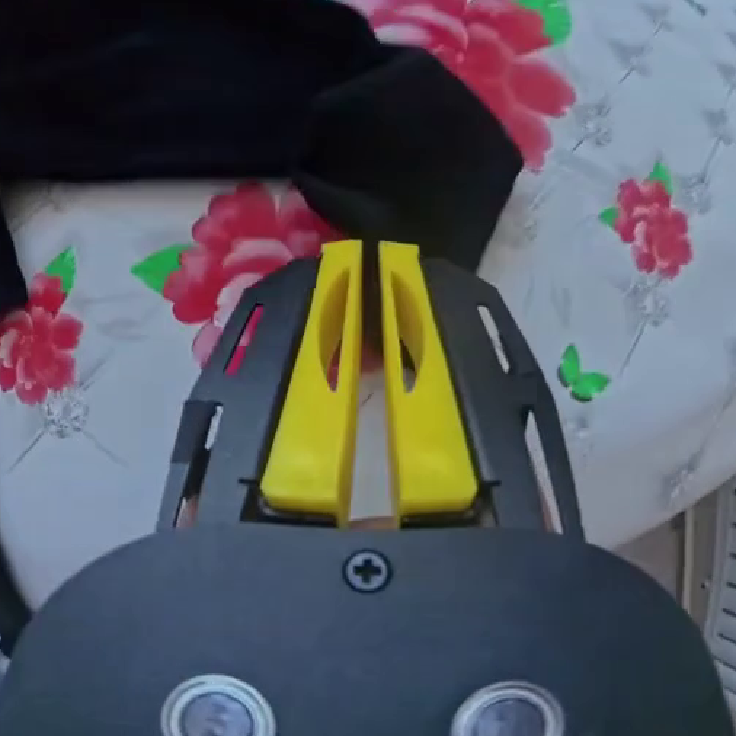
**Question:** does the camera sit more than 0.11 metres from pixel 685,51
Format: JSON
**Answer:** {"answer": true}

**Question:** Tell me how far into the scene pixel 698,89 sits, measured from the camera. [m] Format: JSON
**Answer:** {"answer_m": 0.270}

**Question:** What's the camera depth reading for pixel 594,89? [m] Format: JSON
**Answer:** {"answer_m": 0.252}

